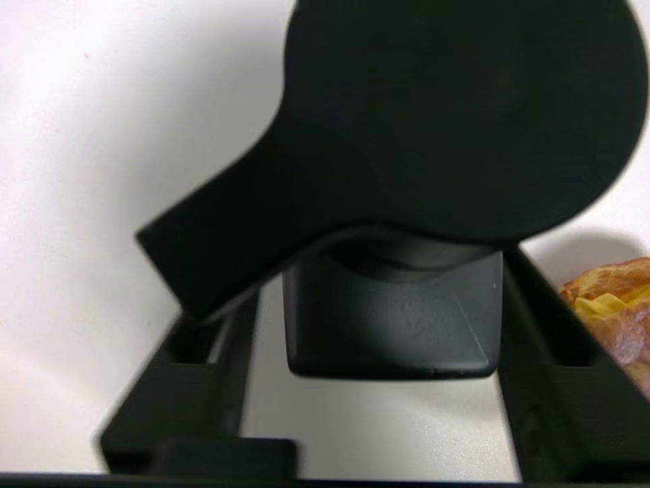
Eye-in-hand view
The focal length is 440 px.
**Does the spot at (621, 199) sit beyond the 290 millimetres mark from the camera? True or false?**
False

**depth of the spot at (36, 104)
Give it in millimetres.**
183 millimetres

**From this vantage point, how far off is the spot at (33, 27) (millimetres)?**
190 millimetres

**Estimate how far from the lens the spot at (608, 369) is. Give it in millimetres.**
81 millimetres

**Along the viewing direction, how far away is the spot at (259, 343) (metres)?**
0.169 metres

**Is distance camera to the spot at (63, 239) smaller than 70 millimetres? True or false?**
False

